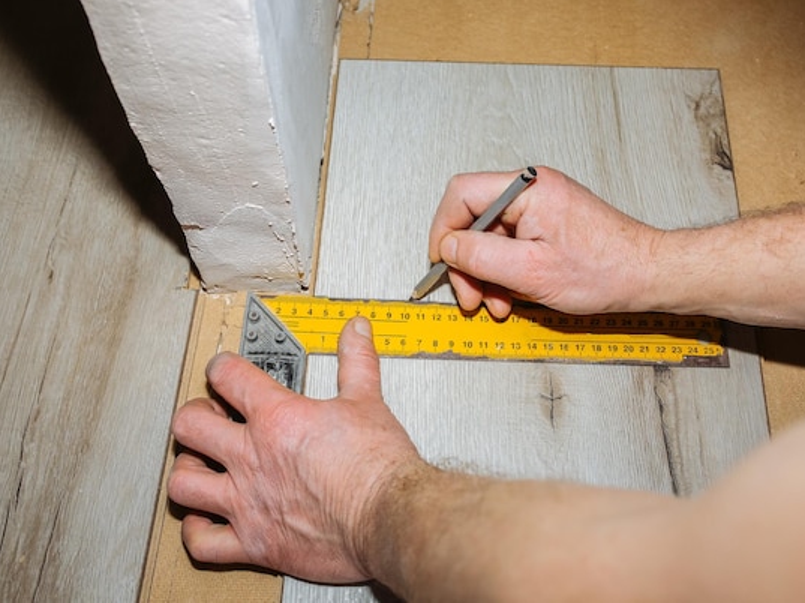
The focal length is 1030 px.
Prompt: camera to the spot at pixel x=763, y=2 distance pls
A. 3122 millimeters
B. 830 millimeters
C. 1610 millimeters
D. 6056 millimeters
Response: B

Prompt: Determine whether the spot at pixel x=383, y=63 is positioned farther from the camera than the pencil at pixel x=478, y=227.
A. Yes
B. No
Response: A

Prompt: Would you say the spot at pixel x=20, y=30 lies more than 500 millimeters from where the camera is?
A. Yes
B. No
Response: A

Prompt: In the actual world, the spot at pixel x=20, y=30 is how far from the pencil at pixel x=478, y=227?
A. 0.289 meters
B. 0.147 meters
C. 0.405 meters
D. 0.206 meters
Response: C

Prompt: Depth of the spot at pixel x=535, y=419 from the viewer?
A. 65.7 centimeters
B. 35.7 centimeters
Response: A

